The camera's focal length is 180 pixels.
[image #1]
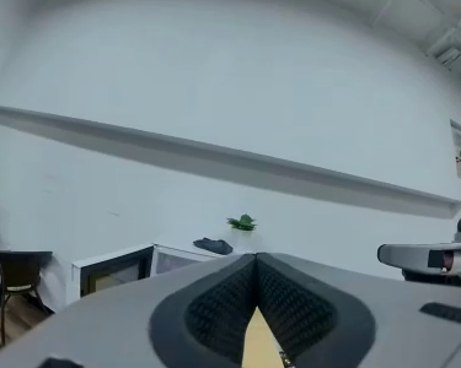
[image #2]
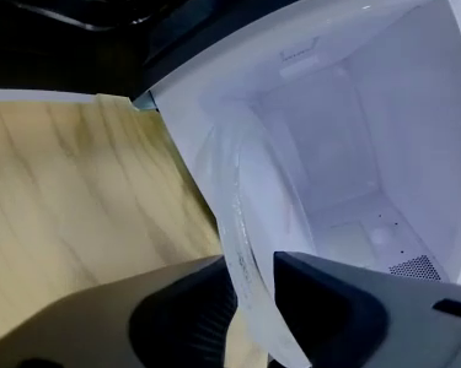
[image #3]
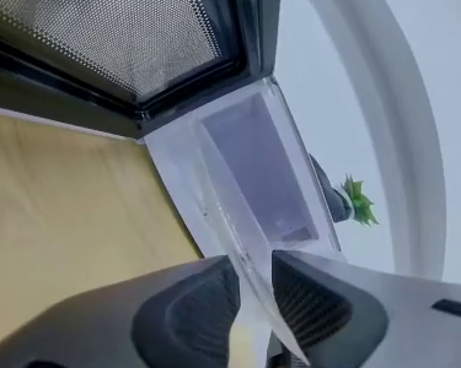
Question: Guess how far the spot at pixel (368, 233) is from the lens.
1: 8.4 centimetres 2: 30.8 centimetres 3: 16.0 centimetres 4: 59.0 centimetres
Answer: 4

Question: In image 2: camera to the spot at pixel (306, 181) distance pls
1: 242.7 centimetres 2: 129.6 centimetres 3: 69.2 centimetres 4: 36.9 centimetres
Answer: 4

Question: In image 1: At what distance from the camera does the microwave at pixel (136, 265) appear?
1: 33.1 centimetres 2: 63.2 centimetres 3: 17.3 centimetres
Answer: 2

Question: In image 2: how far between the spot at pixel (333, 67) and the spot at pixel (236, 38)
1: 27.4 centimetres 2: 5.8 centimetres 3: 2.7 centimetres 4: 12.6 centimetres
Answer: 1

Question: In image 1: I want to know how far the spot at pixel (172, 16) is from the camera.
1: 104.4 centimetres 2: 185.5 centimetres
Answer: 1

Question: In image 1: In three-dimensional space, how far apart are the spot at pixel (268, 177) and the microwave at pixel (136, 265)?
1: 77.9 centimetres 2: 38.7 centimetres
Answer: 1

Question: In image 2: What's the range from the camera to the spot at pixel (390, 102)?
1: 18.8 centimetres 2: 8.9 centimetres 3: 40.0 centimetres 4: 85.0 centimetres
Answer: 1

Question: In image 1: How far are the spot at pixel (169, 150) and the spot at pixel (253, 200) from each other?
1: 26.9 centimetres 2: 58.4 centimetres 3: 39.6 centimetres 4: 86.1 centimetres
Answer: 2

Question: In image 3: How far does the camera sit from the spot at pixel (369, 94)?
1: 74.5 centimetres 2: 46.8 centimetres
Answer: 2

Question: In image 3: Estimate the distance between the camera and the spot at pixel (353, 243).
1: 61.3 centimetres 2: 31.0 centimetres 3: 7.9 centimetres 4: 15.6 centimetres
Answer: 1

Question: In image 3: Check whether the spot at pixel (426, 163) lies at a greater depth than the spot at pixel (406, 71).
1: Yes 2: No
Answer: 1

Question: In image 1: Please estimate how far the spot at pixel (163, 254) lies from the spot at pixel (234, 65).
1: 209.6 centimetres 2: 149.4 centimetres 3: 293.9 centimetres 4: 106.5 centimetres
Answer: 4

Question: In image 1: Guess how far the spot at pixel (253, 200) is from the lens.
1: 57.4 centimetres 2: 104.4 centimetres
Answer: 2

